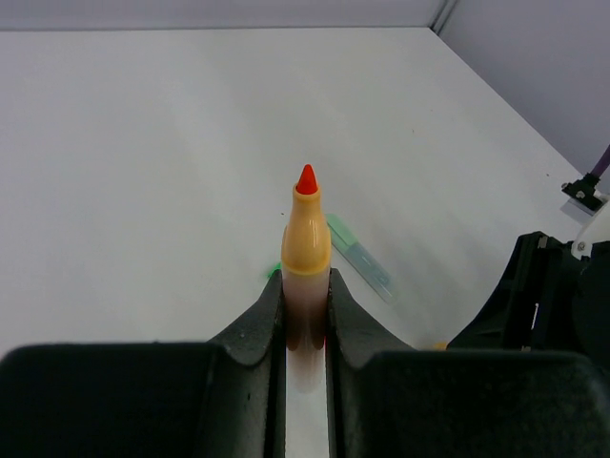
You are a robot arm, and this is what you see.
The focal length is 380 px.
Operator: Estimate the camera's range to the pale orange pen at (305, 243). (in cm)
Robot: Approximately 9.9 centimeters
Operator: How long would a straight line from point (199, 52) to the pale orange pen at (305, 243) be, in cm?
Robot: Approximately 53.4 centimeters
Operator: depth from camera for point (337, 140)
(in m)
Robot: Approximately 0.511 meters
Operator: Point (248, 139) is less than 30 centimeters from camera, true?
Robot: Nope
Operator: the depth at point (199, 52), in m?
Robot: Approximately 0.537 meters
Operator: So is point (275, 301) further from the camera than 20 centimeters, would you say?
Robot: Nope
